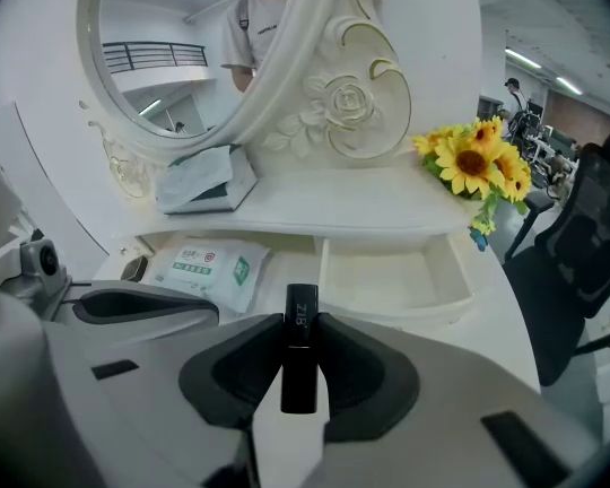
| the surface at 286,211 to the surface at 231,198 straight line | 7.6 centimeters |
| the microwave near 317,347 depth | Can't see any microwave |
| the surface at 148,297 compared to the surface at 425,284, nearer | The surface at 148,297 |
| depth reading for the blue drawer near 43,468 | Blue drawer not visible |
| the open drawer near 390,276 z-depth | 20.0 centimeters |
